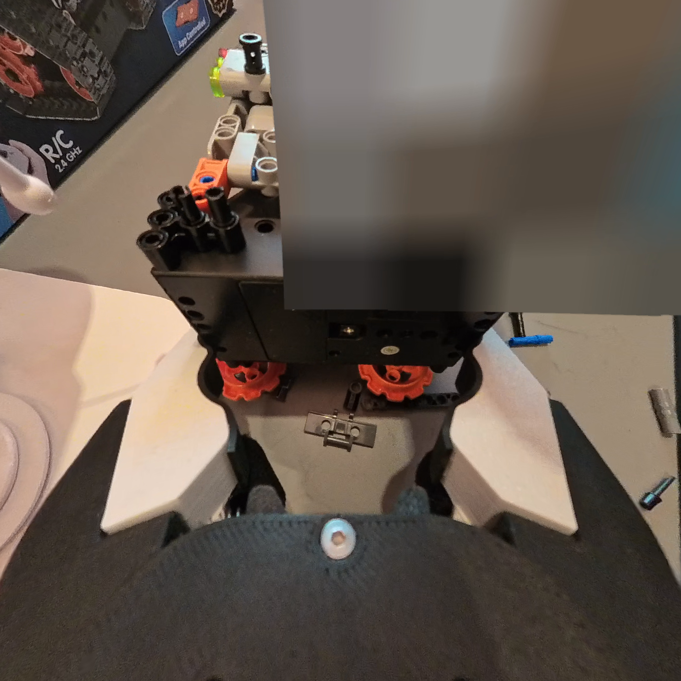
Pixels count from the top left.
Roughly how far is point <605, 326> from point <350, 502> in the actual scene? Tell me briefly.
Best guess: 18.7 cm.

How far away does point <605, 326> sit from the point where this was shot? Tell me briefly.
Around 17.8 cm.

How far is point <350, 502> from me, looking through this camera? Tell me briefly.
Looks like 14.4 cm.

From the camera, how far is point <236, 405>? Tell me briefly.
Point <236, 405> sits about 15.9 cm away.

